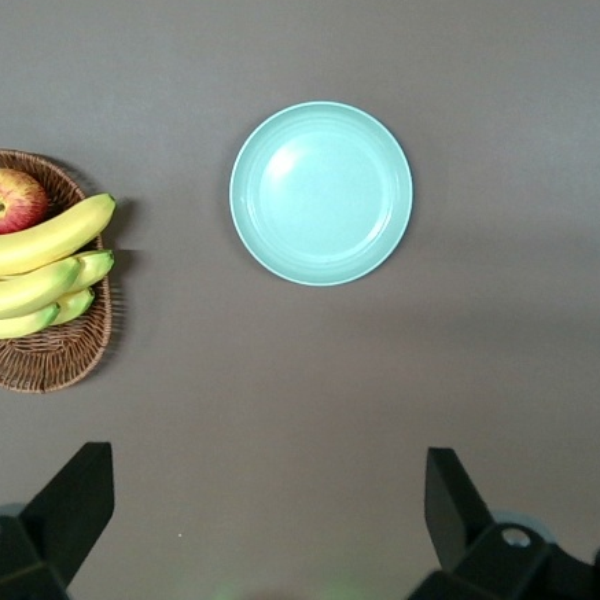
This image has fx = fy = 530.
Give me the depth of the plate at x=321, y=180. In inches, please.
23.4 inches, roughly.
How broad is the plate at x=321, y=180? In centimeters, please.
19.9 centimeters
